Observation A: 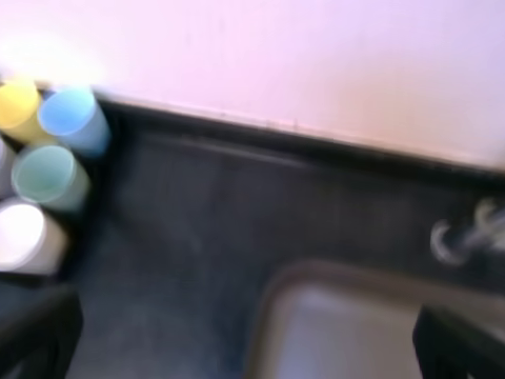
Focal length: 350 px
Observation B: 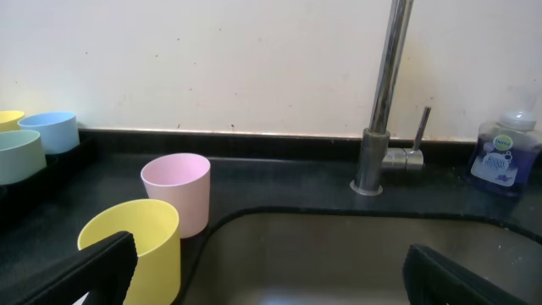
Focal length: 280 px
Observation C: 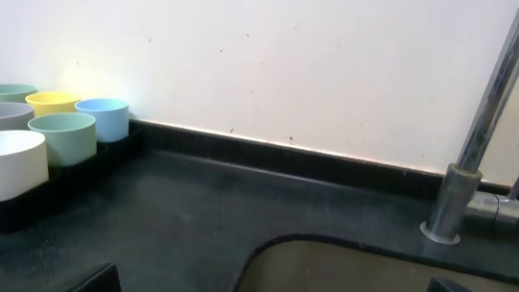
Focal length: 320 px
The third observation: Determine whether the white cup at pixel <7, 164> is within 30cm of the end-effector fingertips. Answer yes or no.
No.
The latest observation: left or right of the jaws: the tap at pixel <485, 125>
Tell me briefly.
right
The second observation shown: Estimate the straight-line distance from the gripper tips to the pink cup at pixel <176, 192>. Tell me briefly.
About 21.8cm.
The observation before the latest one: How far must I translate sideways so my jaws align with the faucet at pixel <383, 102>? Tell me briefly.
Should be 14.5cm to the right.
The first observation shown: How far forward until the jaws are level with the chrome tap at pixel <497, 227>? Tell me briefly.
About 22.2cm.
